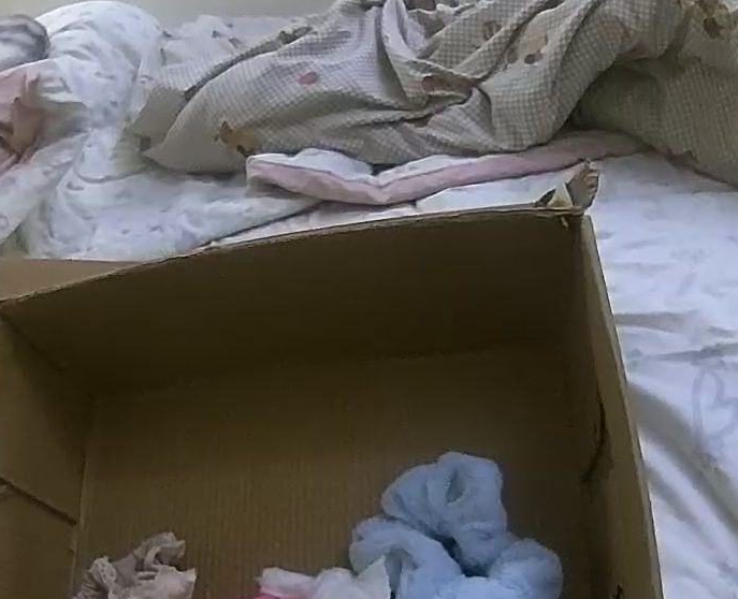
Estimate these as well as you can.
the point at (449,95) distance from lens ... 75.7 centimeters.
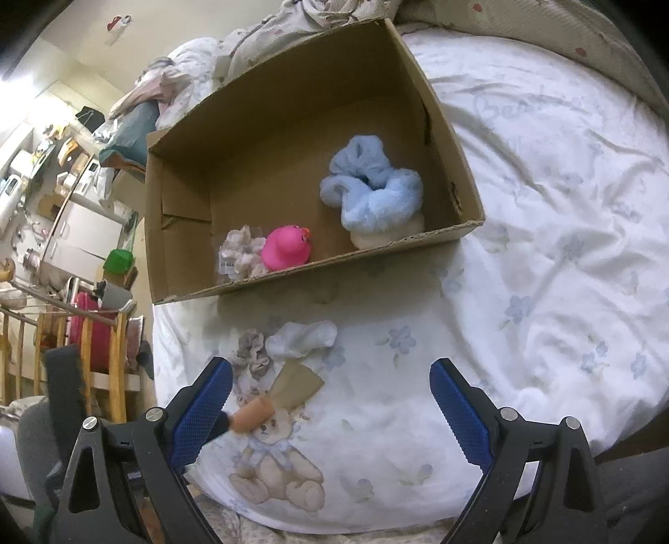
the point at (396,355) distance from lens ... 19.6 centimeters.
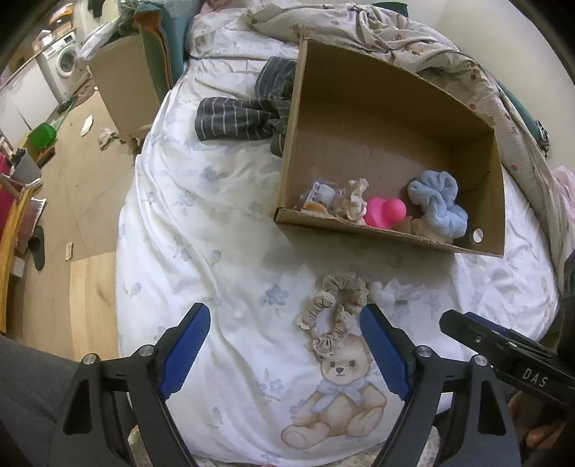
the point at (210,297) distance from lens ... 20.3 centimeters.
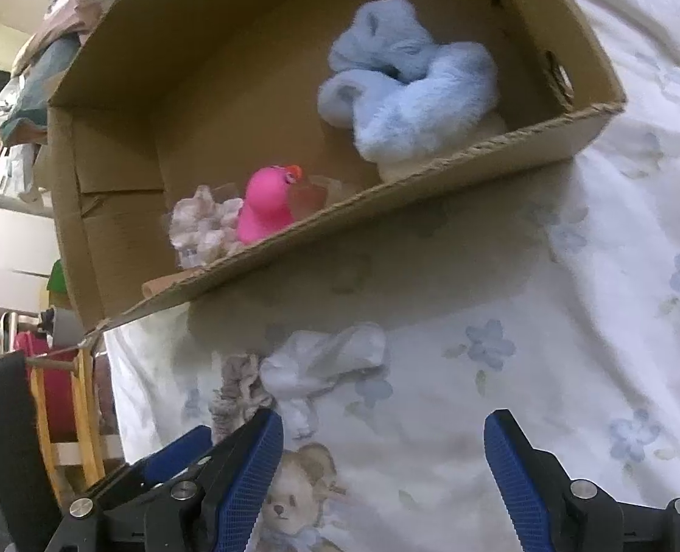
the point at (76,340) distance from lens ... 149.6 centimeters.
